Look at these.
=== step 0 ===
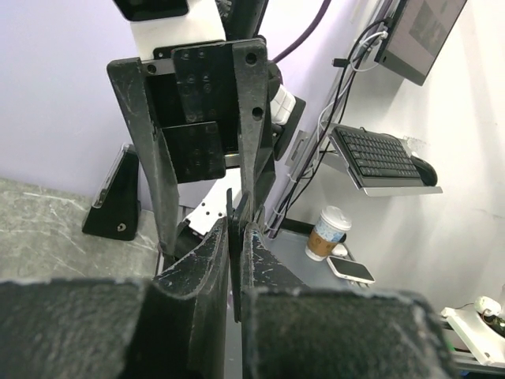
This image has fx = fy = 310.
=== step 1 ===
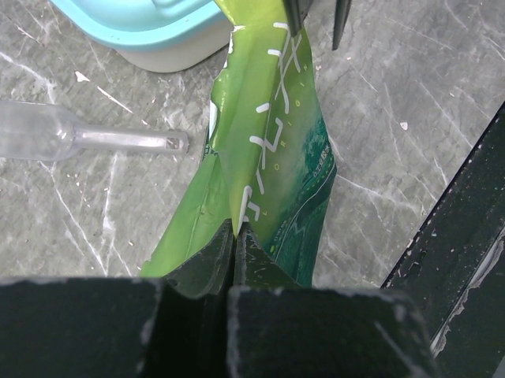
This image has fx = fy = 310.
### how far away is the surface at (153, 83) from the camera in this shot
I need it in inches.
14.4 inches.

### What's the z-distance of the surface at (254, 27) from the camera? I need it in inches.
6.3 inches.

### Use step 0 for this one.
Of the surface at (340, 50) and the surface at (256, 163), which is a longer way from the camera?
The surface at (340, 50).

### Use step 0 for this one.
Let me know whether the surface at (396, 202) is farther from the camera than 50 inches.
Nope.

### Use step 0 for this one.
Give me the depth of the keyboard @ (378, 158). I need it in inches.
27.4 inches.

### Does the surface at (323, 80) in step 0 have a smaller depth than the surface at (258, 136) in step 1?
Nope.

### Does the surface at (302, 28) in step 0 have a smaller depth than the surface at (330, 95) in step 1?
Nope.

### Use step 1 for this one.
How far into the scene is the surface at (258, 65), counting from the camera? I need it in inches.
6.1 inches.

